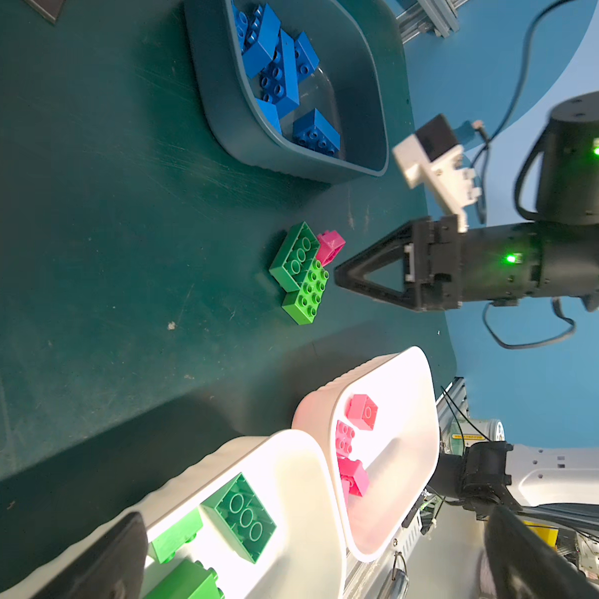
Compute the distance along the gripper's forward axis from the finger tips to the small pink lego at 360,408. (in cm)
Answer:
25.4 cm.
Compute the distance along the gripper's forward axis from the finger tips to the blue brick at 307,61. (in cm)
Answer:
36.9 cm.
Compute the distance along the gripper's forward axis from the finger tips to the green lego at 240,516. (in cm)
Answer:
10.6 cm.
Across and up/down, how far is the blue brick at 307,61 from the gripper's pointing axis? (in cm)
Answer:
Left by 0.6 cm, up by 15.7 cm.
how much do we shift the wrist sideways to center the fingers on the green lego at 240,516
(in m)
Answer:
Left by 0.057 m.
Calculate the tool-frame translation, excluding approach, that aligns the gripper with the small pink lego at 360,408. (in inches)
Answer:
Right by 2.2 in, down by 7.2 in.
